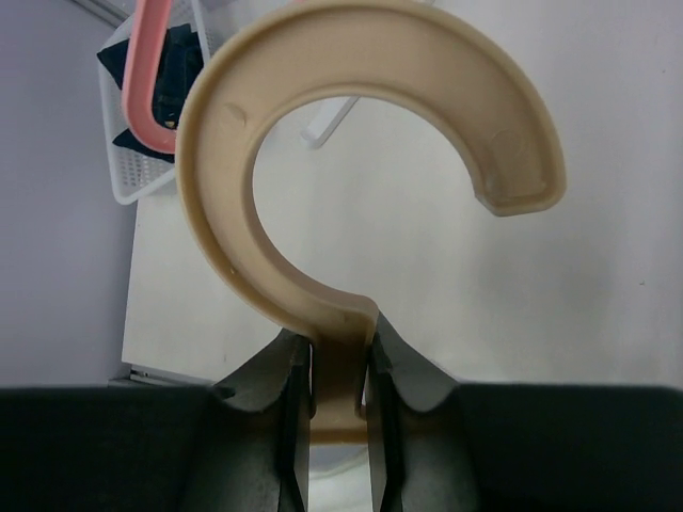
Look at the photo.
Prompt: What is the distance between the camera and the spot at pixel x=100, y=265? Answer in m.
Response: 0.82 m

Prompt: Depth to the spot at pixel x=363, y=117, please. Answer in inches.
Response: 24 in

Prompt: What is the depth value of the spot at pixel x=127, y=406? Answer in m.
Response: 0.03 m

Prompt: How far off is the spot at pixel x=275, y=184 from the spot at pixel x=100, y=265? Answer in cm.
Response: 42 cm

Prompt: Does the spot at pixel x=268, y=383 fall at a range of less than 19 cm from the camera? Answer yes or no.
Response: yes

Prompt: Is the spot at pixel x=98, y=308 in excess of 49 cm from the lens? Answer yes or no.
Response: yes

